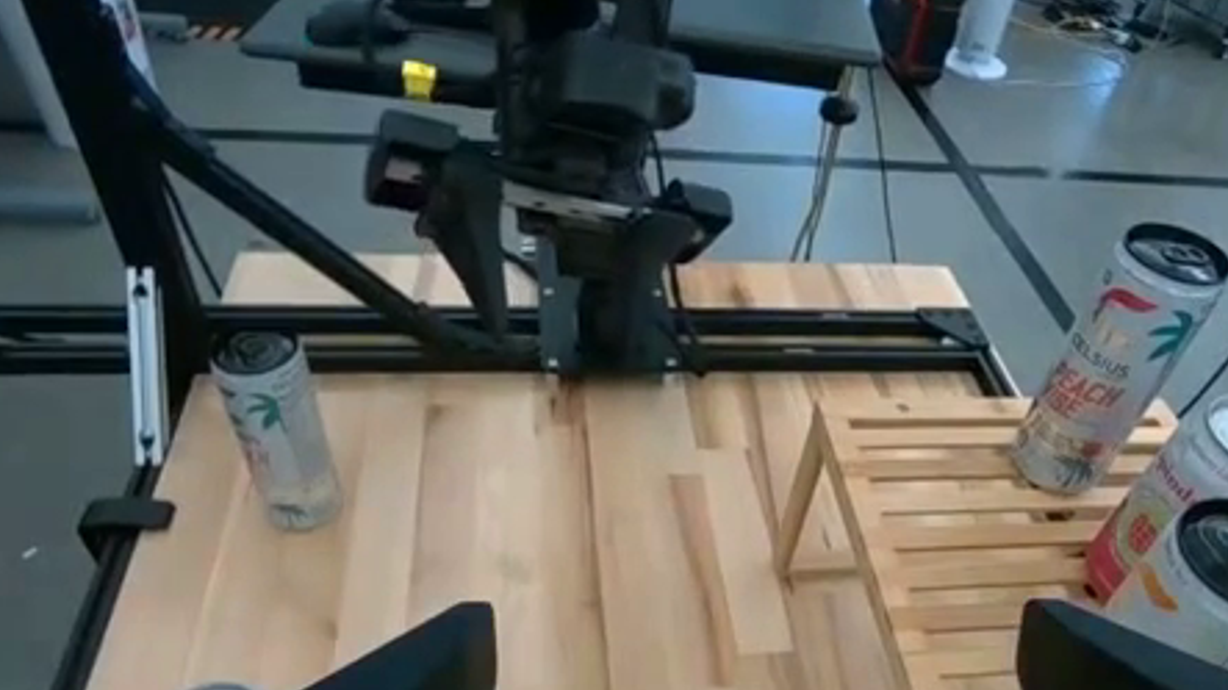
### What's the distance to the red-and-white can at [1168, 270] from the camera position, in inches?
That's 17.5 inches.

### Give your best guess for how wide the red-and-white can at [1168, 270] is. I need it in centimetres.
About 5.4 centimetres.

